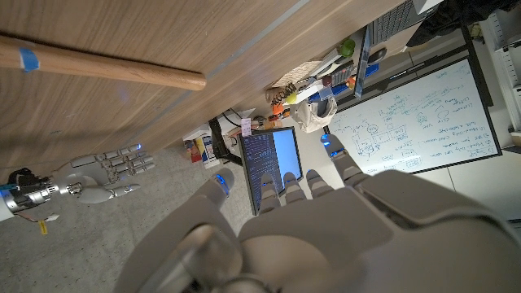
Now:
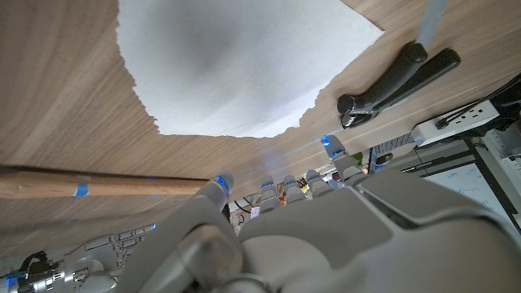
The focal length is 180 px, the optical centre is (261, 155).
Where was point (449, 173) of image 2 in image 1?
[439, 73]
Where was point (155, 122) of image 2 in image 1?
out of view
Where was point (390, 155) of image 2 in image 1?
[383, 50]
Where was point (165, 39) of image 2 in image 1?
out of view
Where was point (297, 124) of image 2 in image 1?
out of view
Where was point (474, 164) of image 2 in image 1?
[466, 60]
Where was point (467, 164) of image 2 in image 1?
[459, 61]
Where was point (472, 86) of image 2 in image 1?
out of view
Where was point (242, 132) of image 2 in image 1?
out of view
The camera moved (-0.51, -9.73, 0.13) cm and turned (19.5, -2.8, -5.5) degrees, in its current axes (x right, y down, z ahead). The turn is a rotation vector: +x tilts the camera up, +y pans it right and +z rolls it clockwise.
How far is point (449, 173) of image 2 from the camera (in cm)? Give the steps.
Same point in image 1: (439, 73)
Lens distortion: small, but non-square pixels can throw off triangulation
Depth by eye ≈ 150.4 cm
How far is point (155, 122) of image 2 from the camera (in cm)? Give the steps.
Same point in image 1: out of view, so can't triangulate
Depth by eye ≈ 20.8 cm
